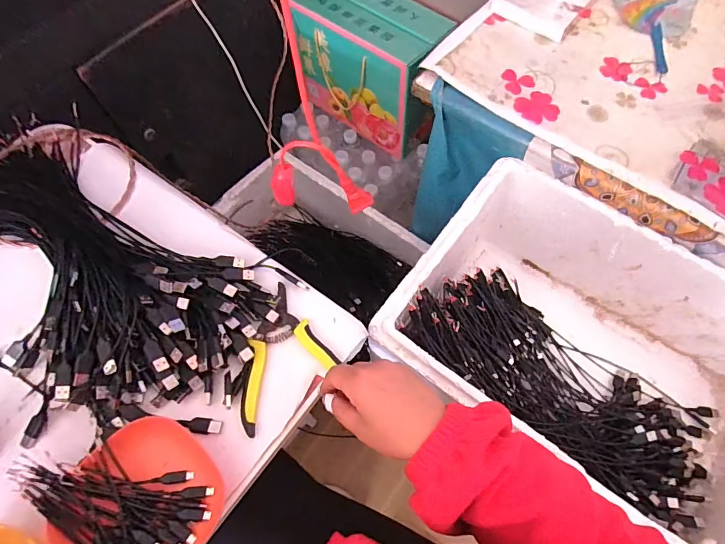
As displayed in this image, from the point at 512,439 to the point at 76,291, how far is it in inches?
18.23

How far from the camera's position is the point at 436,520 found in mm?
288

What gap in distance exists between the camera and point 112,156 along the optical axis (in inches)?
24.95

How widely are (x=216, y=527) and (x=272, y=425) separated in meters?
0.102

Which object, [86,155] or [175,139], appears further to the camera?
[175,139]

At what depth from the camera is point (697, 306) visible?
548 millimetres

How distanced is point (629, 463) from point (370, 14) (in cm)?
90.1

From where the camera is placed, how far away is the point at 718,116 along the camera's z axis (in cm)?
57.4

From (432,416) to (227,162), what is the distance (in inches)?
31.31

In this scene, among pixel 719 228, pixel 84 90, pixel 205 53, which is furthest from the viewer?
pixel 205 53

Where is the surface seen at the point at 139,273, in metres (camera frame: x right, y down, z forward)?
(-0.243, 0.004, 0.476)

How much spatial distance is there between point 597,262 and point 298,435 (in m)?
0.658

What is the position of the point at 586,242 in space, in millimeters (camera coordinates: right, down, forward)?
(338, -43, 602)

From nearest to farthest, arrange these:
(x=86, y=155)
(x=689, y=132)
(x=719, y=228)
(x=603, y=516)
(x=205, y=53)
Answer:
(x=603, y=516), (x=719, y=228), (x=689, y=132), (x=86, y=155), (x=205, y=53)

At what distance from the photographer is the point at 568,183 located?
57.1 centimetres

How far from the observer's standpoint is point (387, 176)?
97.4cm

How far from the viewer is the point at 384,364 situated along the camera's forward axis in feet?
1.172

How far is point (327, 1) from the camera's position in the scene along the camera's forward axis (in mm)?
876

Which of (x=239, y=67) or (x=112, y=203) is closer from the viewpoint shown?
(x=112, y=203)

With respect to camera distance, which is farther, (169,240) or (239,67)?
(239,67)

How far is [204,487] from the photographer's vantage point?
16.08 inches

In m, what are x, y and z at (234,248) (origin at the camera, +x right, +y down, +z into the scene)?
(-0.158, -0.028, 0.534)

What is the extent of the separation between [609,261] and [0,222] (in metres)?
0.827
